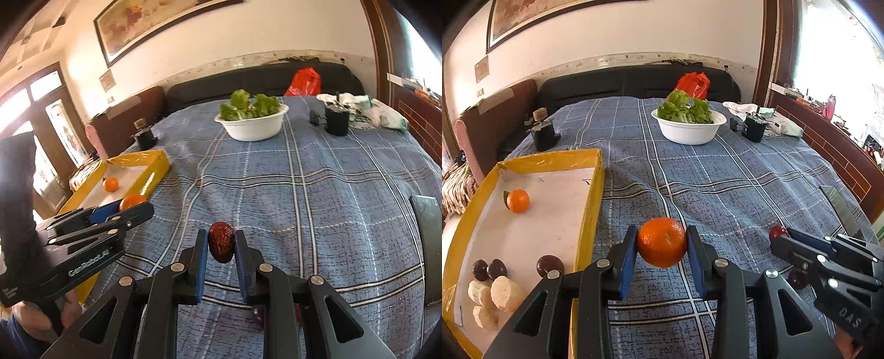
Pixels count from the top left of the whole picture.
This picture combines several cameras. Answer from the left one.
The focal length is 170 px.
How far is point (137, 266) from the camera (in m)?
0.180
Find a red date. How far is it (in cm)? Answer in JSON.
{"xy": [221, 245], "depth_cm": 11.7}
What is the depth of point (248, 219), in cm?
19.1
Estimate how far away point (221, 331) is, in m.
0.109
